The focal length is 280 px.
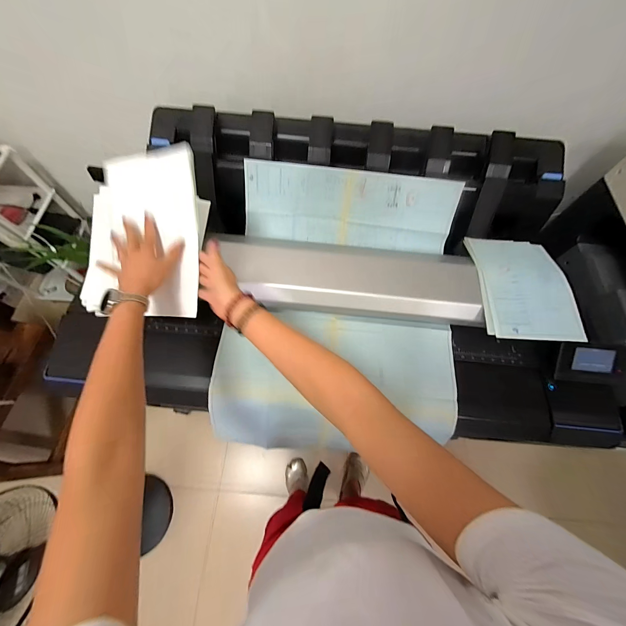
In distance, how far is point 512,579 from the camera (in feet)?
0.629

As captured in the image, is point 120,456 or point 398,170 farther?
point 398,170

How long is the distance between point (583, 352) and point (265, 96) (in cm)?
113.7

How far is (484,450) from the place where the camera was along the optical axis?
158.4 cm

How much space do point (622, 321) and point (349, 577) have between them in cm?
100.9

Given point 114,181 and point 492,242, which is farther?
point 492,242

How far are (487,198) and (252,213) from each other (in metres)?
0.645

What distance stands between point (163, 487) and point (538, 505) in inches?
72.25

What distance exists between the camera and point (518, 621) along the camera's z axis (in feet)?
0.595

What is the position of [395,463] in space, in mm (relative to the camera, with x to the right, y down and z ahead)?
(85, 155, 288)

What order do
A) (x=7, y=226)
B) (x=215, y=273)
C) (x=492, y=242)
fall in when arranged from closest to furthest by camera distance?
(x=215, y=273), (x=492, y=242), (x=7, y=226)

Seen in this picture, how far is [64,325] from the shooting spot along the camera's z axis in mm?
736

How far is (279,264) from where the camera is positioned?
2.516 feet

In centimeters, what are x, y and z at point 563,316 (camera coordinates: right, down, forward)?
(58.0, 0.7, 64.5)

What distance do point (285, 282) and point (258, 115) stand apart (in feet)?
1.472

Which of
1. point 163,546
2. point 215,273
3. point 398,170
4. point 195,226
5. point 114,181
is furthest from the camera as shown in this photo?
point 163,546

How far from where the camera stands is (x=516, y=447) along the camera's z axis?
1399mm

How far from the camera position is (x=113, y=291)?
1.414 ft

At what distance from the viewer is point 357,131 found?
2.453 feet

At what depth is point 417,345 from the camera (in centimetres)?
66.8

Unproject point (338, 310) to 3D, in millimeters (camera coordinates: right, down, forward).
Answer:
(69, -6, 755)

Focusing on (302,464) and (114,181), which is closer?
(114,181)

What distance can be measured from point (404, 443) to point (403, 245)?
2.143 feet
